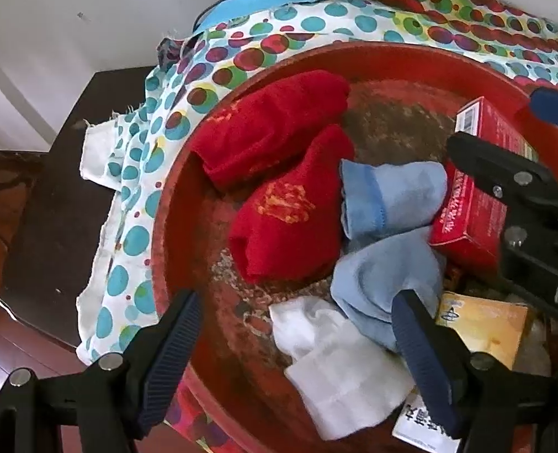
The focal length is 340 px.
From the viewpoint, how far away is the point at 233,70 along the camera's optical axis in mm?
282

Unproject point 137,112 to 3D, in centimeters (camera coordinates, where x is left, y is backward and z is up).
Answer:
(22.9, -48.5, 17.7)

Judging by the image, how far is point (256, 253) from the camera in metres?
0.180

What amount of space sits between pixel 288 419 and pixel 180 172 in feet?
0.561

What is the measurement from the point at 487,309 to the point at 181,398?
188mm

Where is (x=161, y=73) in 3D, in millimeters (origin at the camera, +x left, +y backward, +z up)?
(170, -424, 214)

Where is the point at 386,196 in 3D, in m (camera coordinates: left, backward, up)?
(-0.058, -0.178, 0.016)

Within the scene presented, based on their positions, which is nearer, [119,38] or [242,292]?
[242,292]

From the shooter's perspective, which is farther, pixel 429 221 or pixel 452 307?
pixel 429 221

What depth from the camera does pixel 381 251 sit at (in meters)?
0.163

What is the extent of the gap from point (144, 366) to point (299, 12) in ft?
1.116

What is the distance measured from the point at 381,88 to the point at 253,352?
238 millimetres

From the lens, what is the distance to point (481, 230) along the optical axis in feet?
0.524

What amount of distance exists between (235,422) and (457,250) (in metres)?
0.150

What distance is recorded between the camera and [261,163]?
0.211m

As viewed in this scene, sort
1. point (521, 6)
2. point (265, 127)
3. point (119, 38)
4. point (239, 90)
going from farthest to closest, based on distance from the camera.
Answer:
point (119, 38)
point (521, 6)
point (239, 90)
point (265, 127)

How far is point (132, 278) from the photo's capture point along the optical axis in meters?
0.232

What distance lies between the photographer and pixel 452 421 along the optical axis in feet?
0.201

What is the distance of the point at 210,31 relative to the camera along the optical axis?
0.315 meters

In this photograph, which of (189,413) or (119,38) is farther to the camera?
(119,38)

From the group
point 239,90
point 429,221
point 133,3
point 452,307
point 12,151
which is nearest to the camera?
point 452,307

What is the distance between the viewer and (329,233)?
18.8cm

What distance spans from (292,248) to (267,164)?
6.2 centimetres
